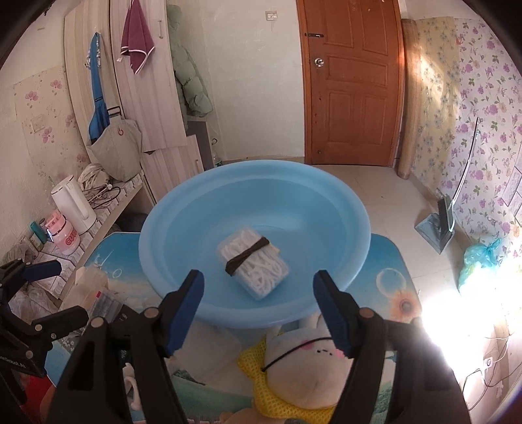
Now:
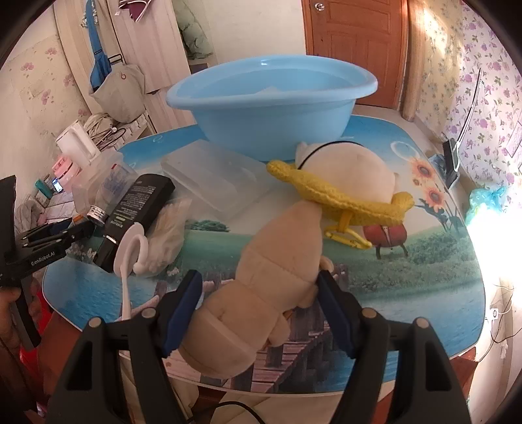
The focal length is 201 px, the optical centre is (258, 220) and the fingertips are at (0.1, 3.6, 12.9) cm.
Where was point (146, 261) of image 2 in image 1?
[140, 404]
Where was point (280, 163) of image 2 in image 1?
[247, 362]
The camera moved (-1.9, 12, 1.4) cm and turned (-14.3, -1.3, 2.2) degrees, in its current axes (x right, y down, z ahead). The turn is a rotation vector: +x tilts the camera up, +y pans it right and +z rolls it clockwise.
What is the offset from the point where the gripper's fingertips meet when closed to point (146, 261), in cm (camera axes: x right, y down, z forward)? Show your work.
In image 1: (140, 404)
Lens distortion: too large to triangulate
Estimated depth: about 13.5 cm
Right of the camera: about -8.7 cm
Down from the camera: about 3.2 cm
From the fingertips = (right, down, depth) - fingertips = (-8.7, 3.2, 13.5) - (0.1, 3.6, 12.9) = (-8.8, -0.4, 0.6) cm
Between the fingers? no
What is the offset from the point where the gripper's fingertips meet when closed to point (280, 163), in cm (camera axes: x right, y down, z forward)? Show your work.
In image 1: (247, 362)
Lens distortion: too large to triangulate
Estimated depth: about 14.8 cm
Right of the camera = (x - centre x) * depth / focal length = (280 - 258) * 14.8 / 201 = 1.6 cm
Down from the camera = (y - centre y) * depth / focal length = (163 - 220) * 14.8 / 201 = -4.2 cm
From the fingertips = (right, down, depth) - fingertips = (1.6, -4.2, 14.8) - (0.1, 3.6, 12.9) = (1.5, -7.8, 1.9) cm
Between the fingers? no
